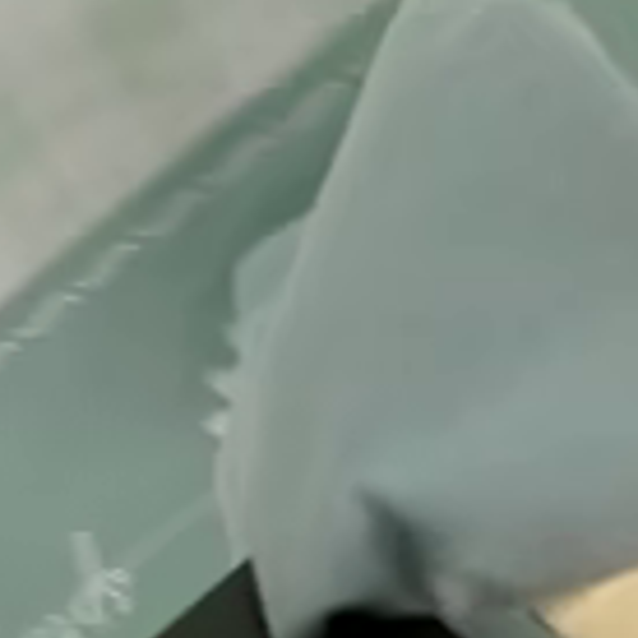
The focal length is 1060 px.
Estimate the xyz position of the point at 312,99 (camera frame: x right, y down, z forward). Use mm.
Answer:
(-3, -91, 444)

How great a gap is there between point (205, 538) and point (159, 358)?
8.3 centimetres

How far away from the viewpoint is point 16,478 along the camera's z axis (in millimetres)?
483

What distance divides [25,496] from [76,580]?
0.148 feet

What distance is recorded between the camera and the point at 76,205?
469 mm

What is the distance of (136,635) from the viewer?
477 mm

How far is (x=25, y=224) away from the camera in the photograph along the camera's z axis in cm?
47.4

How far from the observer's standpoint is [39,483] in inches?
18.94

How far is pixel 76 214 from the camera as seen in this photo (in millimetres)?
469

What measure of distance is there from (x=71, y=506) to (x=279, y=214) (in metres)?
0.164

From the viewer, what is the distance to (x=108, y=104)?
0.462 m

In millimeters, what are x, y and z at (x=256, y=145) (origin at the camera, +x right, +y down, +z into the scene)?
(-26, -73, 451)

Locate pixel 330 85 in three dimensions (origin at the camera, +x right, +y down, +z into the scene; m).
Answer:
(0.005, -0.096, 0.442)

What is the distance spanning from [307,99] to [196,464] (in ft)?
0.542

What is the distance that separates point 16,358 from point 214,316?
9.6 centimetres

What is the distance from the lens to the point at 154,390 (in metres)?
0.469

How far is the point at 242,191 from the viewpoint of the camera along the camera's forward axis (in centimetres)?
45.4

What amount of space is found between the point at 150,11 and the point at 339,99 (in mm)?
91
